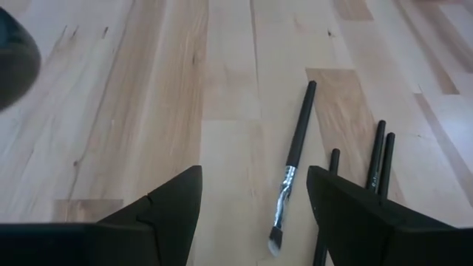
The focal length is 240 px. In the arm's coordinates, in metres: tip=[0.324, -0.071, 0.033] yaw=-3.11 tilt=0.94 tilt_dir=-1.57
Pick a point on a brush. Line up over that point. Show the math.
Brush: at (275, 242)
Where the gripper would land: (252, 206)
Offset right in the image ≈ 0.012 m
Offset up in the image ≈ -0.020 m
Image right, in the arm's axes = (cos(yaw), sin(yaw)) = (cos(-3.11), sin(-3.11)) = (-1.000, -0.032)
Image up, in the arm's axes = (-sin(yaw), cos(yaw)) = (0.032, -1.000)
Move = offset right × image right + offset up × image up = 0.012 × (-1.000, -0.032) + (-0.020) × (0.032, -1.000) = (-0.013, 0.020) m
Target = tip + move = (0.324, -0.071) + (-0.013, 0.020) = (0.311, -0.051) m
Distance to move = √((-0.013)² + 0.020²) = 0.024 m
Lined up to begin with (within 0.02 m)? 0.024 ≥ 0.02, so no
